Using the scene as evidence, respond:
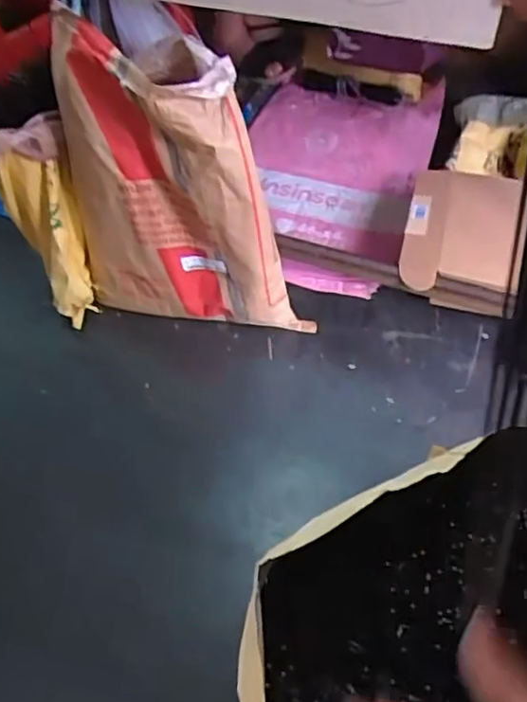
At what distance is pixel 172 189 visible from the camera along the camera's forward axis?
1.241 m

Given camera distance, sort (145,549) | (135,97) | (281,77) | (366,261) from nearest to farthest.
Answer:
(135,97) < (145,549) < (366,261) < (281,77)

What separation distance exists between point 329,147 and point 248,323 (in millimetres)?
714

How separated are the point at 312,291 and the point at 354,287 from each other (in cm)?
10.4

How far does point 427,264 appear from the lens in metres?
1.448

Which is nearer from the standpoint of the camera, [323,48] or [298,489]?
[298,489]

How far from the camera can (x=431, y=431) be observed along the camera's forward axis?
1.293 metres

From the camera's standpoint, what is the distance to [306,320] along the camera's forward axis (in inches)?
58.67

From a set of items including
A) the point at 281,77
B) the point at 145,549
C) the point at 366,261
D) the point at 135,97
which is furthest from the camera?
the point at 281,77

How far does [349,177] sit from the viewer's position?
1.878 m

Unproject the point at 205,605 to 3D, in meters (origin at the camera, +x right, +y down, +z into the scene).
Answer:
(-0.105, 0.459, 1.152)

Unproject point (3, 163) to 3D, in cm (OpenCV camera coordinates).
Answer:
(-51.8, -37.4, 127.1)

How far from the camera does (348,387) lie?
1372mm

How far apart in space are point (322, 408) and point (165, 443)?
33.2cm

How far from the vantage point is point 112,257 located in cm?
142.8

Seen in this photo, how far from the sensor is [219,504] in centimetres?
123.3

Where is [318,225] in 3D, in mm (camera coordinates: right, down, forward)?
(144, -333, 1682)

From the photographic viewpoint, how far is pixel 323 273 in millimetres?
1534

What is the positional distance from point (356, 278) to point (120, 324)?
0.575 metres

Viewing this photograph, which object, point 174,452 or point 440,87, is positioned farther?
point 440,87

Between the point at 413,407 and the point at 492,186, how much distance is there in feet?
2.250

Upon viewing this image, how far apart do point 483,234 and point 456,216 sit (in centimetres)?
8.8
